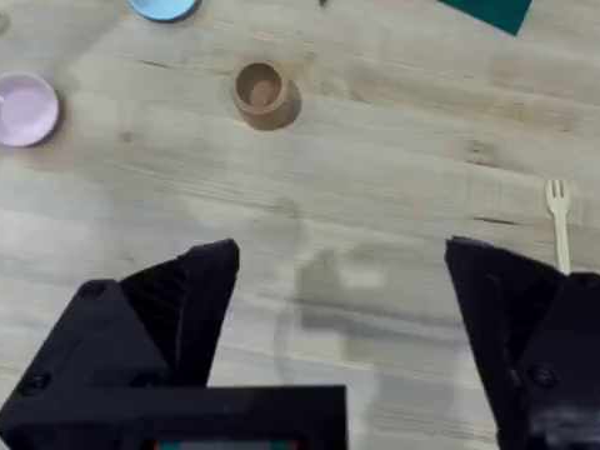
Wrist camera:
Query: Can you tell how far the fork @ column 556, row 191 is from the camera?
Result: It's 49.7 centimetres away.
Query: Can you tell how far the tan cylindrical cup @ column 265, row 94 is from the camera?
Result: It's 46.8 centimetres away.
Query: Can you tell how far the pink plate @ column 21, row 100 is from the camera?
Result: It's 47.8 centimetres away.
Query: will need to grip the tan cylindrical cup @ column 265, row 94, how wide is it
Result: About 7.3 centimetres.
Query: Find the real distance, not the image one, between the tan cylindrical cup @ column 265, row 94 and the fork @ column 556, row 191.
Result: roughly 32.8 centimetres
